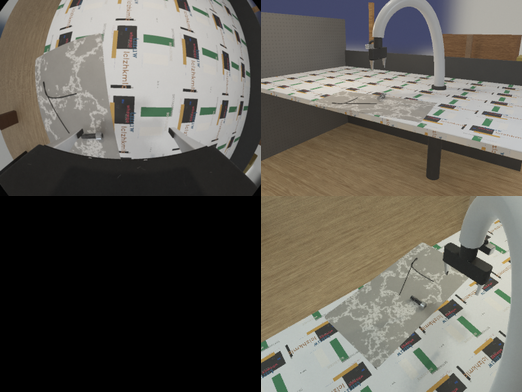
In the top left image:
The bolt located at <93, 135> — how much sideways and how much up or down to line up? 93 mm to the left; 79 mm down
Moving forward 58 mm along where it's aimed, does the hand stay short of the bolt located at <93, 135>? yes
